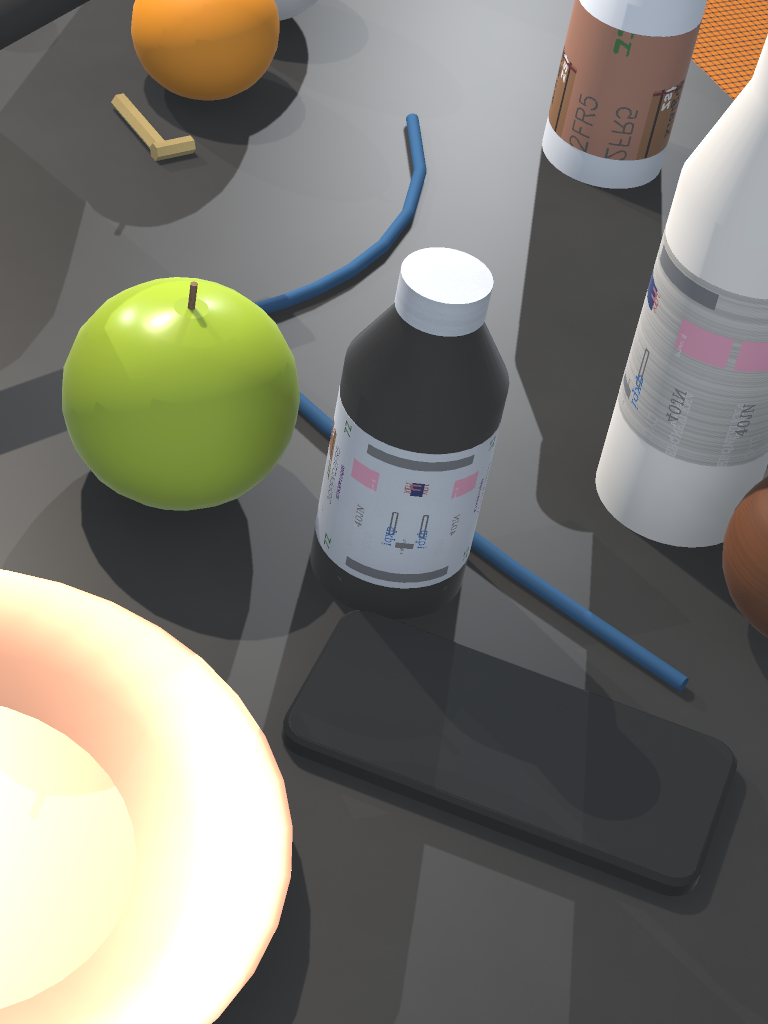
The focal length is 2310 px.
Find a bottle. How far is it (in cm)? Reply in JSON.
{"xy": [412, 442], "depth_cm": 74.9}
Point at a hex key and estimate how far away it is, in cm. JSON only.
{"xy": [150, 133], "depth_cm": 98.9}
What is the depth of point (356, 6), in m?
1.108
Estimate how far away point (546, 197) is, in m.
1.011
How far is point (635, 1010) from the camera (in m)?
0.694
